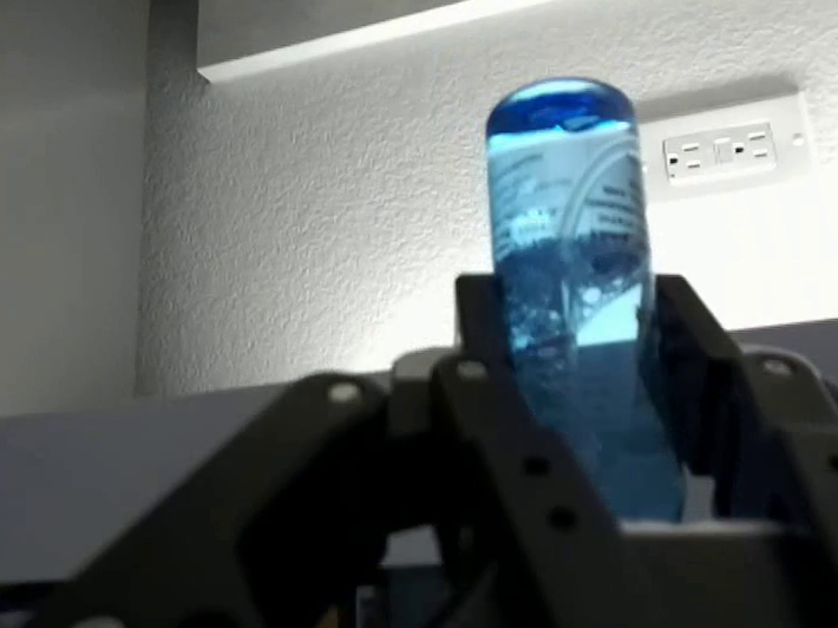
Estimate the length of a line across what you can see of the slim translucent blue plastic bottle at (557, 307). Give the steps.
Real span: about 2.7 cm
Edges: (502, 315), (654, 295)
Span in pixels = sqrt((654 - 502)^2 + (315 - 295)^2) = 153 px
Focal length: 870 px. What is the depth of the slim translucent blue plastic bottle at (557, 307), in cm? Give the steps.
Distance from the camera = focal length * real span / span in pixels = 870 * 2.7 / 153 = 15.4 cm
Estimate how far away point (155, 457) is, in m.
0.291
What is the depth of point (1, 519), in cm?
30.5
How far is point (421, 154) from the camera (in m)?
0.638
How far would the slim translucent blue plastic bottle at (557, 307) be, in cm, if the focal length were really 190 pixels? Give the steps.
Distance from the camera = focal length * real span / span in pixels = 190 * 2.7 / 153 = 3.4 cm
